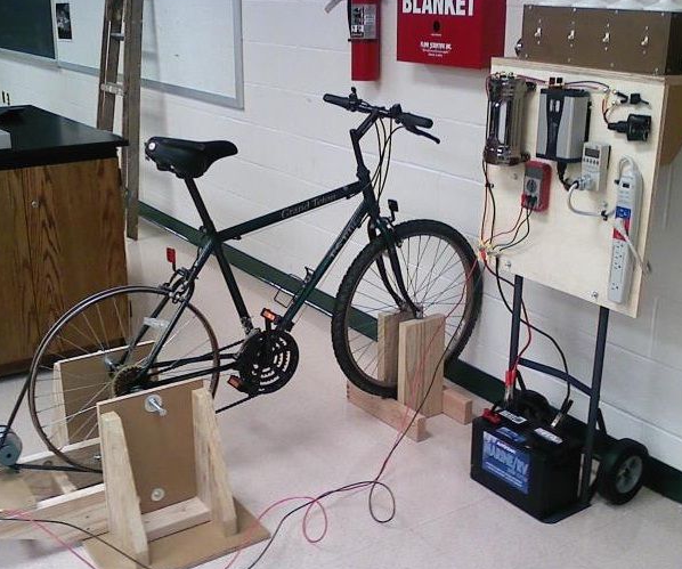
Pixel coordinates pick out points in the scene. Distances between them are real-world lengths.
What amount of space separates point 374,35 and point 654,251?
1.44 m

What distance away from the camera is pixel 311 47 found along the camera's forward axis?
3.84 metres

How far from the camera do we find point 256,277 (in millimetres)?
4624

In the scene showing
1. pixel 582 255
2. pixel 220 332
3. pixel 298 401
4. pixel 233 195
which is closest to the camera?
pixel 582 255

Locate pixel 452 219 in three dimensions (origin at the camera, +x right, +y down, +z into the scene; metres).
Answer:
(0.42, -0.25, 3.29)

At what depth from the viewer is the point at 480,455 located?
2676 mm

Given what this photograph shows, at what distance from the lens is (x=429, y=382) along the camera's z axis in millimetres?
3133

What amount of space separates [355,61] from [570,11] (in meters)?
1.30

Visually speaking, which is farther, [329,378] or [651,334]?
[329,378]

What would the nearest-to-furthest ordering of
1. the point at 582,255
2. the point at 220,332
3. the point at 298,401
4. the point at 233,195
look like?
1. the point at 582,255
2. the point at 298,401
3. the point at 220,332
4. the point at 233,195

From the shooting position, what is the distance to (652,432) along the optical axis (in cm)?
267

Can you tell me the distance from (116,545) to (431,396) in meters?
1.27

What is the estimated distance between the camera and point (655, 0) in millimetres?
2380

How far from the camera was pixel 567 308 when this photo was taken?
287cm

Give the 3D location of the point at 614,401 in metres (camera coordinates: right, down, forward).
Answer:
(0.88, 0.38, 2.78)

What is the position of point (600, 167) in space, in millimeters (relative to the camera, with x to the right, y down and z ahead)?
(659, -298, 2205)

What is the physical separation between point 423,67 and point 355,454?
1.45m

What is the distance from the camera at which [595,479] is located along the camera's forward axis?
2.60 metres

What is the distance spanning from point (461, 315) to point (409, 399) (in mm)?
413

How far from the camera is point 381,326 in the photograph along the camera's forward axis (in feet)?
10.3

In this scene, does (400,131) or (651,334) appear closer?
(651,334)

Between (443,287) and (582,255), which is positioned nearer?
(582,255)

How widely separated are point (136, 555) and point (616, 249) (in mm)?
1490
